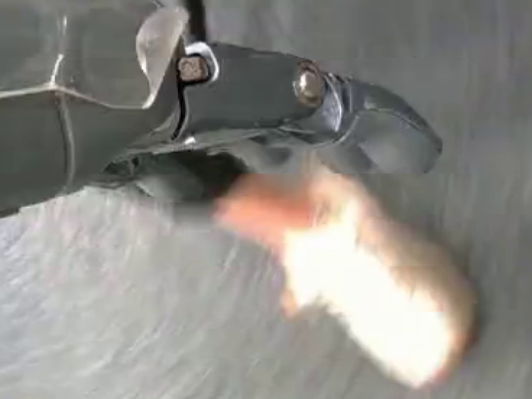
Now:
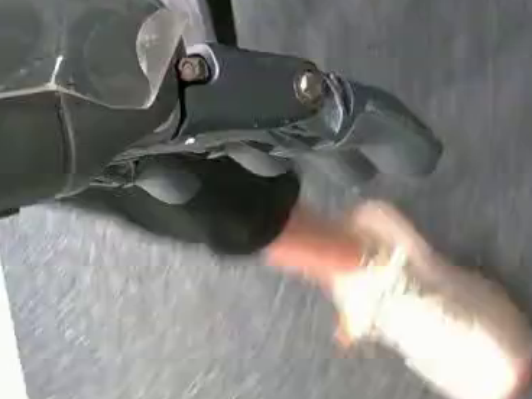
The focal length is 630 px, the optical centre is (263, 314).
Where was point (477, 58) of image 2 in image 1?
[440, 35]
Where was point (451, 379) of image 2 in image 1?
[391, 345]
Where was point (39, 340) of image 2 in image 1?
out of view
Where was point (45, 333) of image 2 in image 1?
out of view
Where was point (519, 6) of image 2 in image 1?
out of view
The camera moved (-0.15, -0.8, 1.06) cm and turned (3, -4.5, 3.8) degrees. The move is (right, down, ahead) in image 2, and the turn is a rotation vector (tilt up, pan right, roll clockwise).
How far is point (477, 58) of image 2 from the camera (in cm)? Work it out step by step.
Match in image 1: (440, 35)
Lens distortion: small
Without the rotation = (440, 35) rotated by (-3, 4.5, -3.8) degrees = (472, 55)
Disparity in x = 472 - 477 = -5 px, too small to triangulate
Estimated depth: about 56.2 cm
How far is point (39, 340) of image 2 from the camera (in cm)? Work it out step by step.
Match in image 1: out of view, so can't triangulate
Estimated depth: about 120.4 cm
